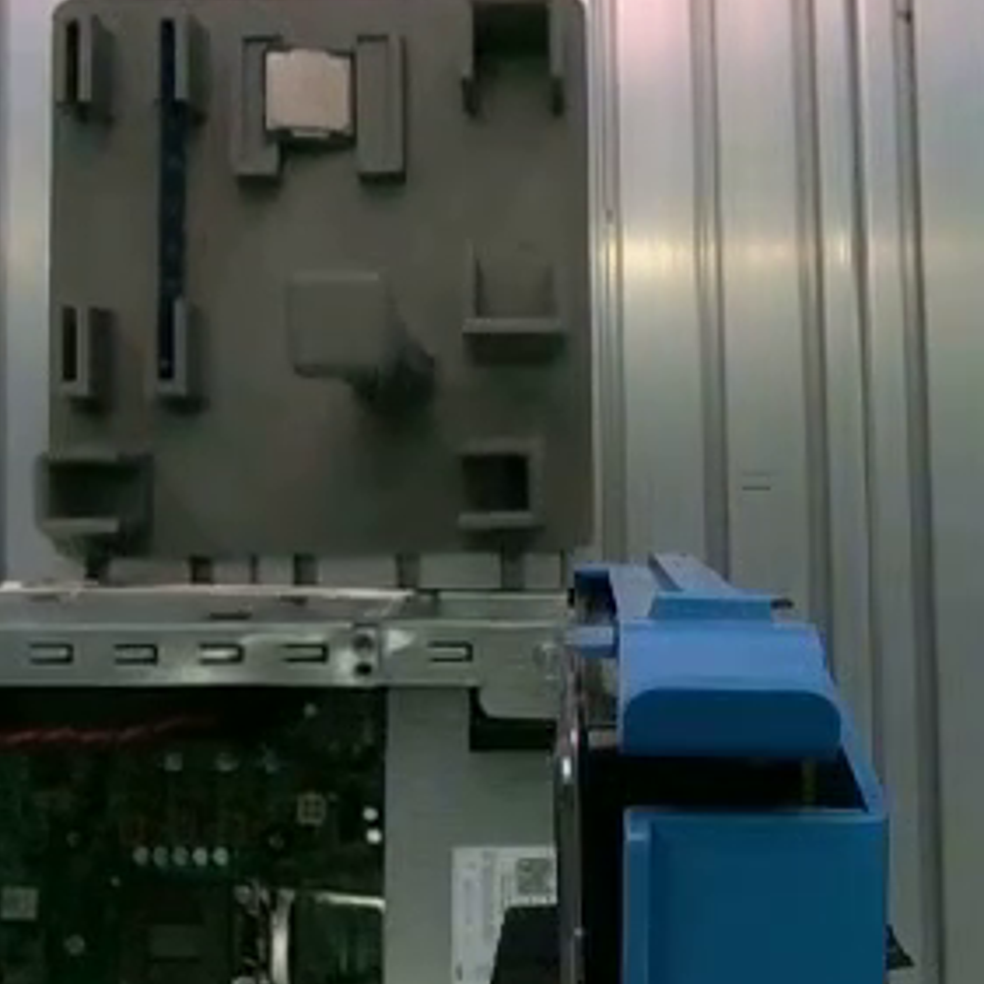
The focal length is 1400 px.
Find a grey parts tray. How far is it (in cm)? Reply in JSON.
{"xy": [316, 194], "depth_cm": 53.7}
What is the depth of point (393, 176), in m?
0.54
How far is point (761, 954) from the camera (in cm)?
10.8
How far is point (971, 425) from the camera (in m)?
0.55
